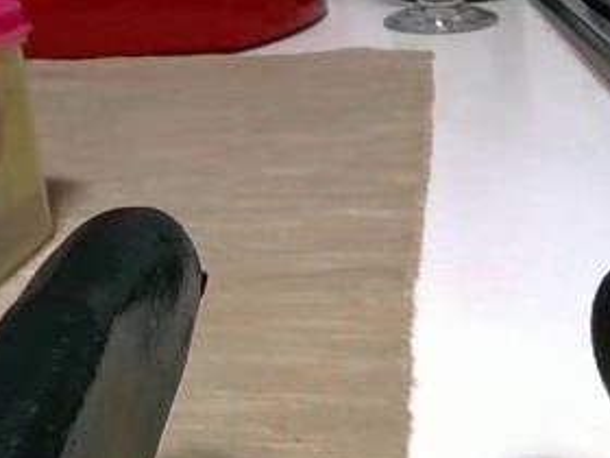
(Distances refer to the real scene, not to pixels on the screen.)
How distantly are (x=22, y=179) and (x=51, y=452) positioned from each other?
0.191 meters

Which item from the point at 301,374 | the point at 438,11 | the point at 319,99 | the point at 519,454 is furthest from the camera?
the point at 438,11

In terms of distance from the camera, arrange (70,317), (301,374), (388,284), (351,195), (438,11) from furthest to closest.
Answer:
(438,11), (351,195), (388,284), (301,374), (70,317)

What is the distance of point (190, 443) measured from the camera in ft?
0.534

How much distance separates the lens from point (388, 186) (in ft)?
0.899

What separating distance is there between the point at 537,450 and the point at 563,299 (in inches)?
2.22

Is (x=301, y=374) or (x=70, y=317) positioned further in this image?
(x=301, y=374)

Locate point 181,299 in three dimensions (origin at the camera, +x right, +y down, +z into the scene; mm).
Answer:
(-14, 8, 100)

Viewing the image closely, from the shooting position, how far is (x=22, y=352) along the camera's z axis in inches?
2.74

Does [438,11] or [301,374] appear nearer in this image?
[301,374]

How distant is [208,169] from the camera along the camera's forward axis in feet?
0.986

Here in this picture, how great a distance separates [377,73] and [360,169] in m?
0.131

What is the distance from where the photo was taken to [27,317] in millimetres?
74

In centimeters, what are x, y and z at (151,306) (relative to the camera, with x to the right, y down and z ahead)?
(-1.5, 0.8, 8.7)

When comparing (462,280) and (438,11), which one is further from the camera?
(438,11)

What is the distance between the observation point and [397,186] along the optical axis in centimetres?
27.4

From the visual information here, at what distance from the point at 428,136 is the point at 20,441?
10.51 inches

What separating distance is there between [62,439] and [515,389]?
0.126 m

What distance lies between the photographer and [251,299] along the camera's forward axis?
21.2 cm

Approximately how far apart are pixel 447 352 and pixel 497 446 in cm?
3.2

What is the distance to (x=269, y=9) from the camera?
19.08 inches

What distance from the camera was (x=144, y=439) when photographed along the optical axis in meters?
0.088

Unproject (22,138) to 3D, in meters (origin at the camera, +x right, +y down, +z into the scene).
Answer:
(-0.076, -0.024, 0.239)
